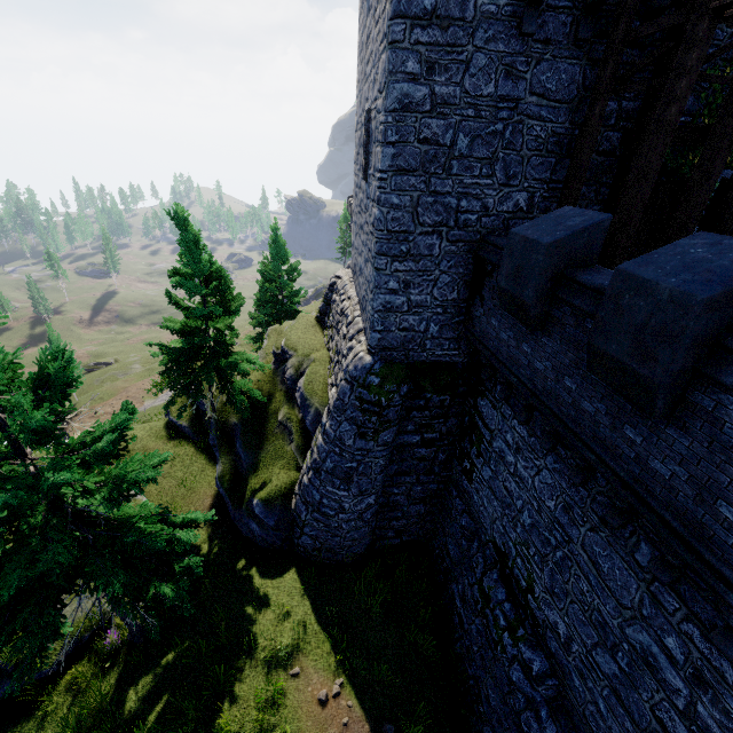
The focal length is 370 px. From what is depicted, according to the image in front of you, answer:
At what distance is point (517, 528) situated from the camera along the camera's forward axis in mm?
9883

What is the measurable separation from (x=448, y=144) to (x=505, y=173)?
1.70m

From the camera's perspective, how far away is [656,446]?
537cm

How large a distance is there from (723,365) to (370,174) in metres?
9.82

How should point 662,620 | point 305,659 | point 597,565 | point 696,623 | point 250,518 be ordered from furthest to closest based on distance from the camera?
point 250,518 > point 305,659 > point 597,565 > point 662,620 > point 696,623

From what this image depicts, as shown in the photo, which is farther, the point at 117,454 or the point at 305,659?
the point at 305,659

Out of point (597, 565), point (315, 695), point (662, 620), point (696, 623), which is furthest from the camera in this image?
point (315, 695)

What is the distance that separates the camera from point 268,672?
10.4m

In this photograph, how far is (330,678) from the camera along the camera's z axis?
1030 cm

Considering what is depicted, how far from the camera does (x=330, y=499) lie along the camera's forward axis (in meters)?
12.6

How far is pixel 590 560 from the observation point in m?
7.39

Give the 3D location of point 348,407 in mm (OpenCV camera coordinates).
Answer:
(-570, 1306, 11773)

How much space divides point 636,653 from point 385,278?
9556mm

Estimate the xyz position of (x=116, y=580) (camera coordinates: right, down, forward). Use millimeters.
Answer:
(-4900, 4182, 7176)

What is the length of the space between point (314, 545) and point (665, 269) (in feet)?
42.8

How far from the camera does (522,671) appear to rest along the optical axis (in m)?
9.01

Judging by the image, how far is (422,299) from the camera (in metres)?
10.9

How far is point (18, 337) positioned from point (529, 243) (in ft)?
311

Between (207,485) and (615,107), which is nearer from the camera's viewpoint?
(615,107)

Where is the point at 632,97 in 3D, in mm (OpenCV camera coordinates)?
(6437, -6492, 8859)

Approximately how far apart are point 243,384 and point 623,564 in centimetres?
1418

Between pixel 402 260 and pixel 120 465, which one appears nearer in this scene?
pixel 120 465

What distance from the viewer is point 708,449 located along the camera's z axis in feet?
15.4
